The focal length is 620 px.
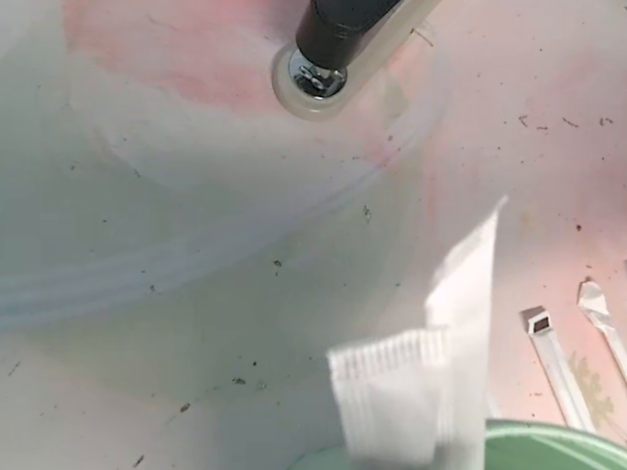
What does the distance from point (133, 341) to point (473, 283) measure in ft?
0.655

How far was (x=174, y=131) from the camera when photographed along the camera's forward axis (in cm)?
28.6

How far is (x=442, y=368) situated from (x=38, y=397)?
0.675ft

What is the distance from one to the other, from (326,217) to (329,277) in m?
0.026

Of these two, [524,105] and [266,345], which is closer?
[266,345]

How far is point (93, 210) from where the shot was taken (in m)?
0.273

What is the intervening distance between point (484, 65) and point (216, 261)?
17.3 cm

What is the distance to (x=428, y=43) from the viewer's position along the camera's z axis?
1.061 feet

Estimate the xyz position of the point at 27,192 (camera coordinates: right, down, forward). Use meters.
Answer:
(-0.108, -0.018, 0.270)

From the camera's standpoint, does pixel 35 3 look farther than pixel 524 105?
No

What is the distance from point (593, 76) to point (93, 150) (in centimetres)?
27.0

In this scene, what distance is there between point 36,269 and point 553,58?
276mm

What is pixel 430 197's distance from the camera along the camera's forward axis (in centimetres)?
29.9

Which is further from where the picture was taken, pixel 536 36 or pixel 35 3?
pixel 536 36

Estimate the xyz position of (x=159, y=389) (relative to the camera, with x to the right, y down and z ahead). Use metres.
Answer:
(-0.055, 0.053, 0.259)

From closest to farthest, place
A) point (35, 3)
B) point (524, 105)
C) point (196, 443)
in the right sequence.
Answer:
1. point (196, 443)
2. point (35, 3)
3. point (524, 105)

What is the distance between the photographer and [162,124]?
0.286 metres

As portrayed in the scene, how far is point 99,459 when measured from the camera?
251 mm

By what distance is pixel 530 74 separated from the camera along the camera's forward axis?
0.330 m

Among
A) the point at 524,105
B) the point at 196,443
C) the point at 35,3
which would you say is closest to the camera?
the point at 196,443

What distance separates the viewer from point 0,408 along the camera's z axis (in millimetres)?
250

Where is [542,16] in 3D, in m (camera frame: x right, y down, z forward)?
(0.139, -0.124, 0.344)

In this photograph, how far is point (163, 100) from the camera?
290 mm
